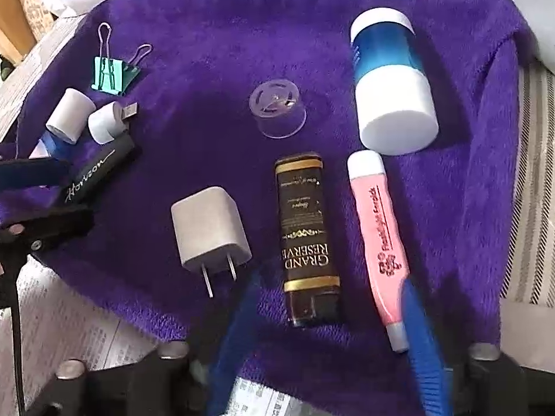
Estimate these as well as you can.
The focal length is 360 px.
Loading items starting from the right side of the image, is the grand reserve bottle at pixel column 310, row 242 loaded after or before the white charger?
Before.

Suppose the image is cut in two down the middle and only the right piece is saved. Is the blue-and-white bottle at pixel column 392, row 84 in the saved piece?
Yes.

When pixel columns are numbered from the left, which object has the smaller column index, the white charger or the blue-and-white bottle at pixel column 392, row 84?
The white charger.

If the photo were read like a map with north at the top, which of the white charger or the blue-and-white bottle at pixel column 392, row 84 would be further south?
The white charger.

